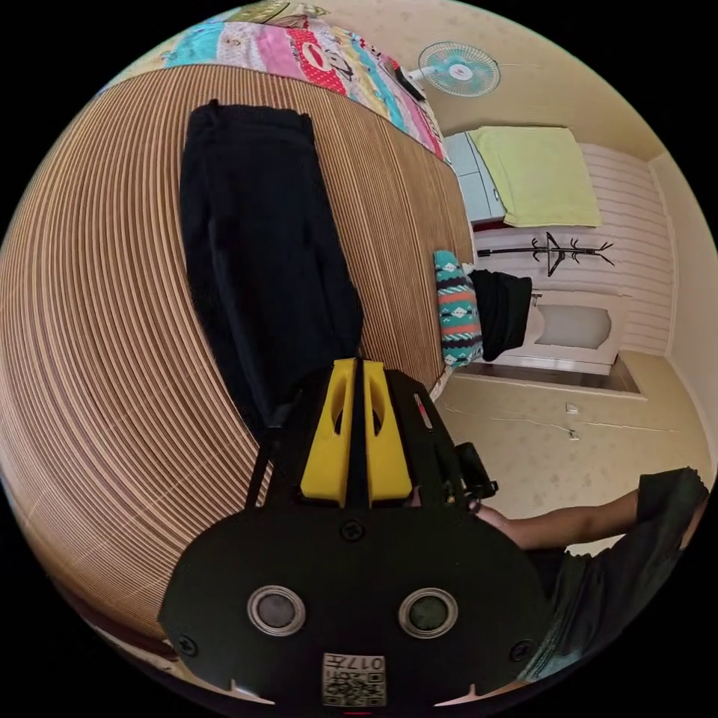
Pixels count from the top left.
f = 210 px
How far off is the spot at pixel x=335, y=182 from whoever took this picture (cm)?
27.5 cm
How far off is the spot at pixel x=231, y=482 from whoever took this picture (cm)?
20.4 cm
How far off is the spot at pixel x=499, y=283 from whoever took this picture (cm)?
66.0 cm
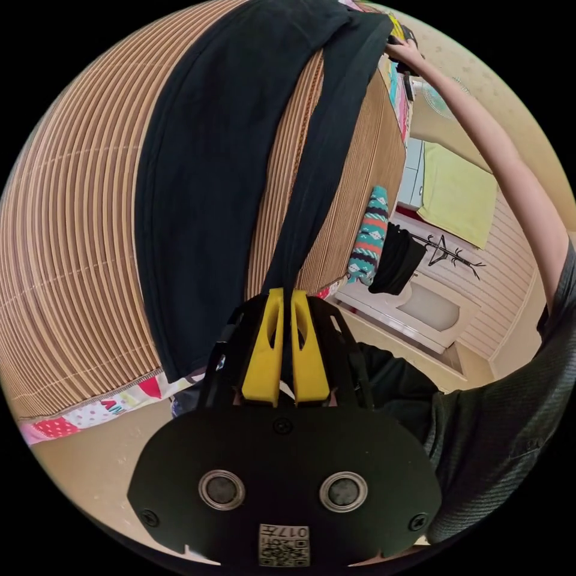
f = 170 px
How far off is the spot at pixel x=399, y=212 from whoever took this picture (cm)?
156.9 cm
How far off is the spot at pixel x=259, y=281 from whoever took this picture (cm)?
24.7 cm
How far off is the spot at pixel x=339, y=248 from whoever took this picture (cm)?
45.1 cm
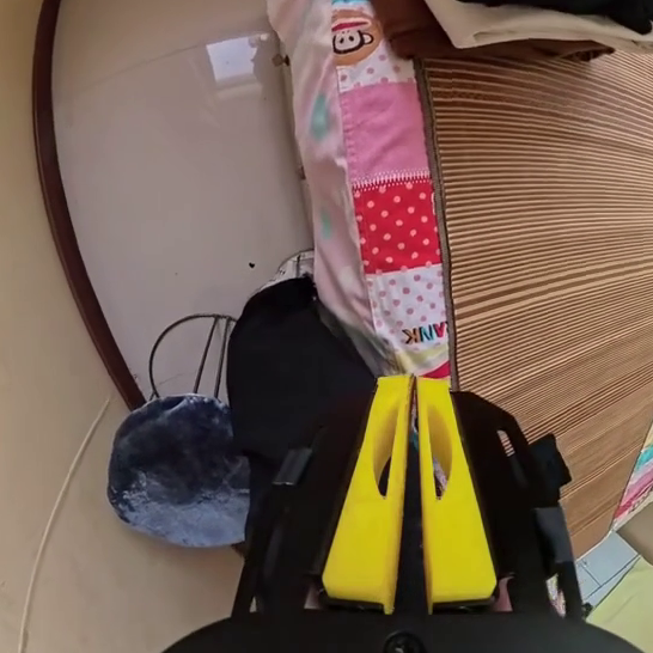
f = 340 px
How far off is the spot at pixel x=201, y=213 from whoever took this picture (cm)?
97.1 cm
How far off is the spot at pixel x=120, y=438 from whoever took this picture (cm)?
57.5 cm
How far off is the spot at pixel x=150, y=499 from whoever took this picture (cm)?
61.6 cm
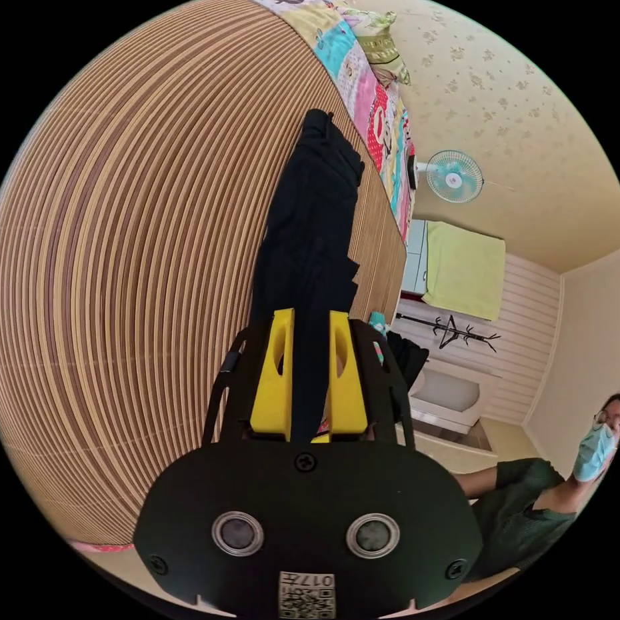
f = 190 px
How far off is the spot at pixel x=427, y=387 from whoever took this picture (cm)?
180.1 cm
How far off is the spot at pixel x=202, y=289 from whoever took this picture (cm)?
16.7 cm
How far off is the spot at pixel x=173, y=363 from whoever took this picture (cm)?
15.1 cm
